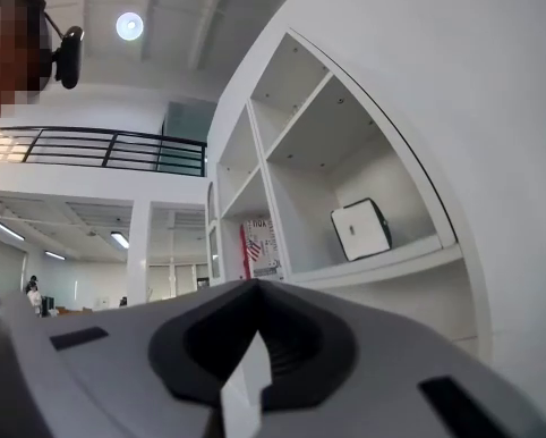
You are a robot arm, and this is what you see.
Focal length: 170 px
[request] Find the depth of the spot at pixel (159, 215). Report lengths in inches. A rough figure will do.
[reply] The camera is 100 inches from the spot at pixel (159, 215).
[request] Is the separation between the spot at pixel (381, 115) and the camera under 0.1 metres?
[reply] no
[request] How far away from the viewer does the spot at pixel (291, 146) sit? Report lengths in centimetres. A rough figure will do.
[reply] 40 centimetres from the camera.
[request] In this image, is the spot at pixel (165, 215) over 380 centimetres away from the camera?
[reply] no
